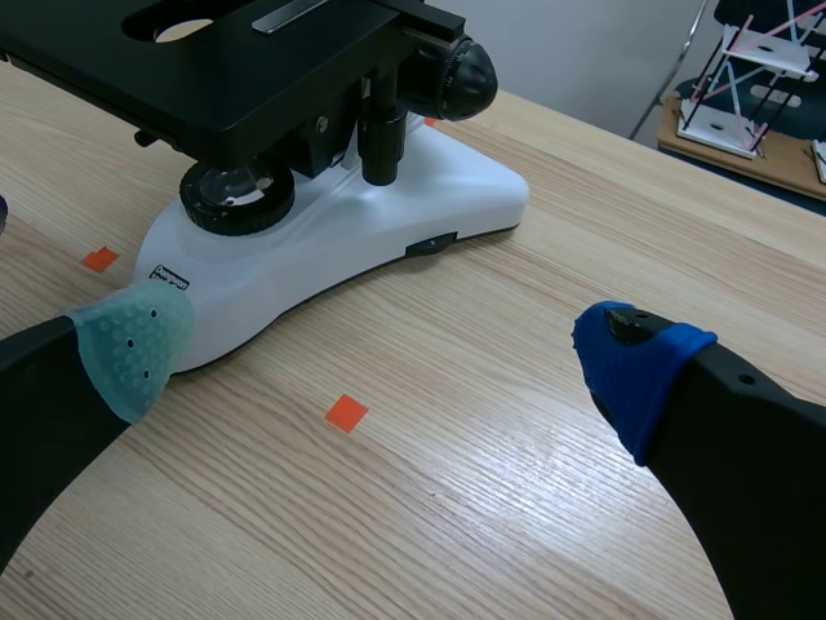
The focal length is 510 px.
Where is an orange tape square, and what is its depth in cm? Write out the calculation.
Location: (345, 413)
Edges: (335, 426), (356, 400)
Size in pixels = sqrt((356 - 335)^2 + (426 - 400)^2) = 33 px
Physical size: about 2.0 cm
Depth = focal length * physical size / size in pixels = 510 * 2.0 / 33 = 30.9 cm
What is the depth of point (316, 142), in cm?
29.3
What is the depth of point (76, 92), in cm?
19.3
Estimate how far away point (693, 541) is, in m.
0.284
